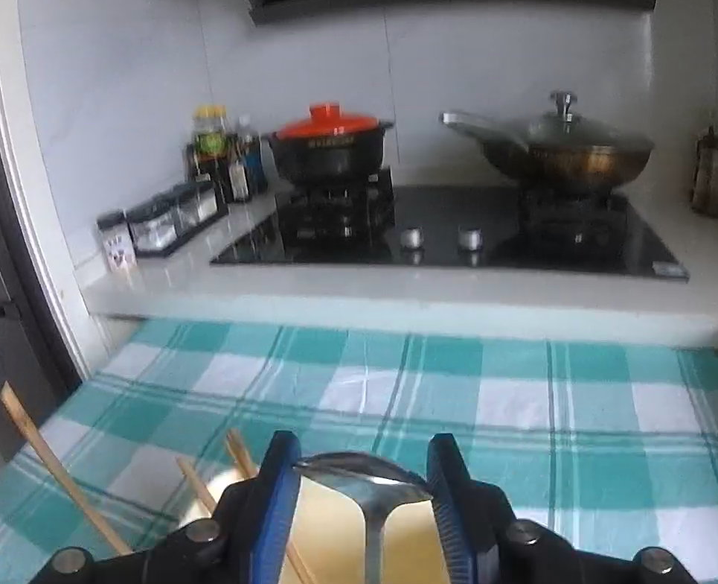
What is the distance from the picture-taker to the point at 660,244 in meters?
0.633

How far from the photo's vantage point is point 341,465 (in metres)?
0.119

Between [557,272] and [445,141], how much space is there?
539mm

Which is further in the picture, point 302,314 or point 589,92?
point 589,92

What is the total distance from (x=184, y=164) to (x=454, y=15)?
28.36 inches

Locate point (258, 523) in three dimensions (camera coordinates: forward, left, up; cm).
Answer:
(7.8, 1.9, -4.4)

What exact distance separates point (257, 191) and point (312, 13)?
1.519 ft

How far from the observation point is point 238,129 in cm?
105.6

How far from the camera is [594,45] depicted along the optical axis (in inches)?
31.89

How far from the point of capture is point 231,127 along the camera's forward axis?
1.105m

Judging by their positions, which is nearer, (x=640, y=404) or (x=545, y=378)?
(x=640, y=404)

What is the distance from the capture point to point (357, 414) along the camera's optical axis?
476mm

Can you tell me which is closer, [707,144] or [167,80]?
[707,144]

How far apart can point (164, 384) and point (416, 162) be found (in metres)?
0.771

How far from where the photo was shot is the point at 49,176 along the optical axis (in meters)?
0.650

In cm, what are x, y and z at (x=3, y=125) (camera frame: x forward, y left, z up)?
(54.0, 57.5, 28.3)

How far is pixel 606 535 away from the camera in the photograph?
0.297 m

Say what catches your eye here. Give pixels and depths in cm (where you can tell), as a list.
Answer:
- metal spoon (369, 522)
- black stove (443, 239): 72.2 cm
- lidded wok (562, 150): 59.1 cm
- teal-and-white checked cloth (518, 389): 47.6 cm
- red-lidded pot (328, 147): 76.0 cm
